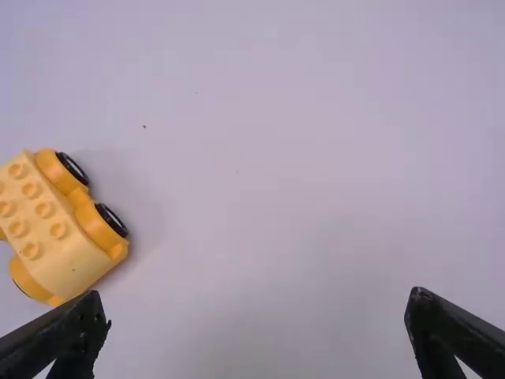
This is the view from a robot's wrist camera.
How far forward is the yellow assembly located at column 67, row 238, measured from the fingertips along where the gripper points? Roughly is fine. I'd say 3 inches.
Looking at the image, is the yellow assembly located at column 67, row 238 situated on the gripper's left or right? Left, as far as I can tell.
